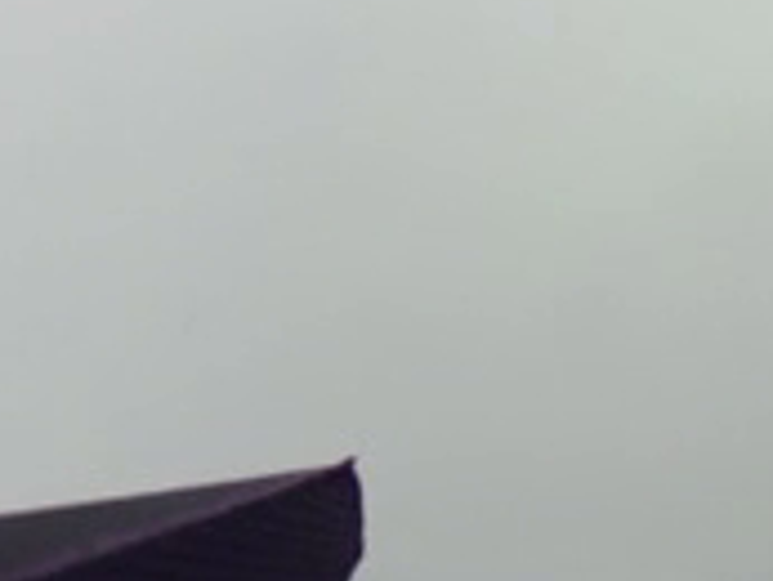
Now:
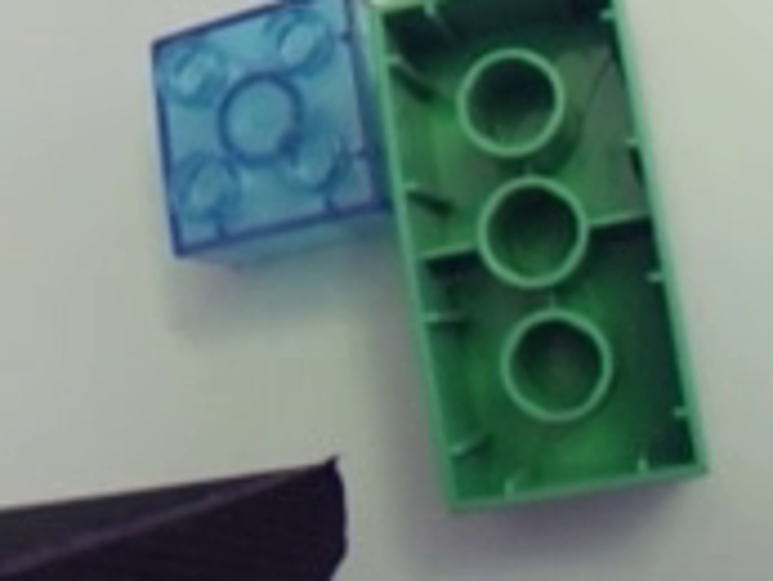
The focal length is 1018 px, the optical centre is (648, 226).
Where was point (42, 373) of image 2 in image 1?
out of view
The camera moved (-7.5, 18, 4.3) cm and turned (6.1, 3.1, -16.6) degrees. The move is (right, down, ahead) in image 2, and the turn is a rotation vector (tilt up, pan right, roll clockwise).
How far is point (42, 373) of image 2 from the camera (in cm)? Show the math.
Same point in image 1: out of view, so can't triangulate
Estimated depth: about 14.3 cm
